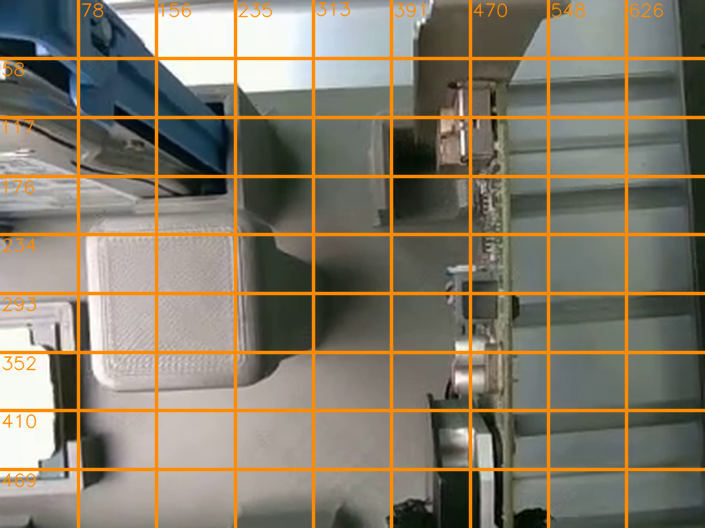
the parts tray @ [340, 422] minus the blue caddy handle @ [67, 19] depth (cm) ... 13
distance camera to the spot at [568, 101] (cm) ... 26
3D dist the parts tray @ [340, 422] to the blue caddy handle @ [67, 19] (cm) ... 17
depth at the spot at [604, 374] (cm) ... 25
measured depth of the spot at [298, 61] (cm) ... 27
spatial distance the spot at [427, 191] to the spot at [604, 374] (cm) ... 9
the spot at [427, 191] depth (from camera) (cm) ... 25
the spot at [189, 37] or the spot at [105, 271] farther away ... spot at [189, 37]
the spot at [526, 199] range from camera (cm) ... 26
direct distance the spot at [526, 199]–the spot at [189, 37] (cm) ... 13
